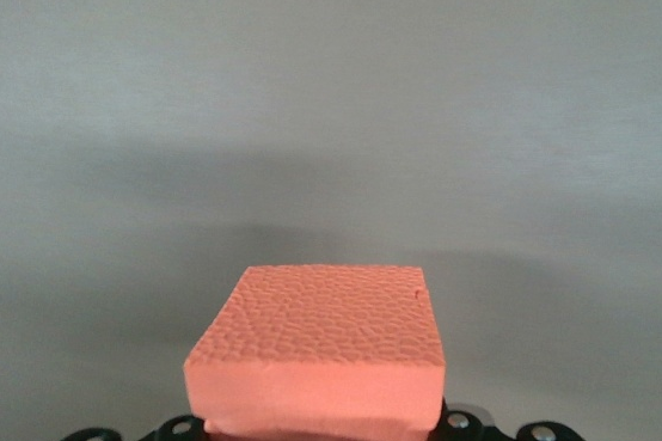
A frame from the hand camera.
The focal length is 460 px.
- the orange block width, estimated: 6.3 cm
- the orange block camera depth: 11.8 cm
